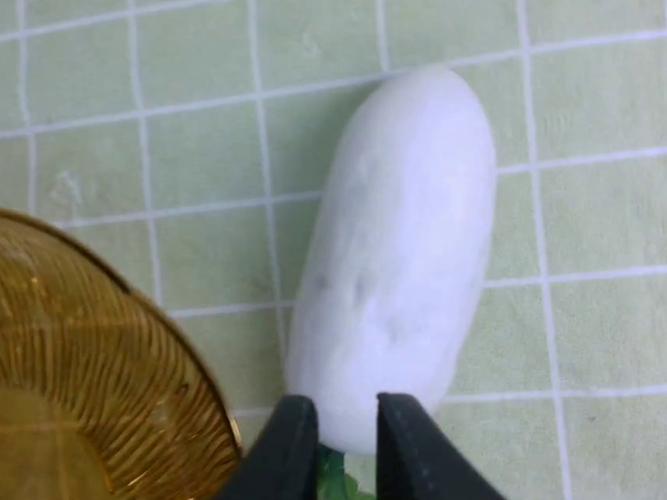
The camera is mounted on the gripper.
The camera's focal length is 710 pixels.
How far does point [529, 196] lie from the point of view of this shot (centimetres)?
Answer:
about 23.7 cm
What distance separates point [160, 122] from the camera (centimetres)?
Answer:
about 26.0 cm
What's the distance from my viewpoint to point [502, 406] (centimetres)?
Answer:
about 23.8 cm
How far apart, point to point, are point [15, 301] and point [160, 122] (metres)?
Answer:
about 0.082 m
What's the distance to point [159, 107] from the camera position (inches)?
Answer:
about 10.2 in
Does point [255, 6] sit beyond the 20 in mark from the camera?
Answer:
no
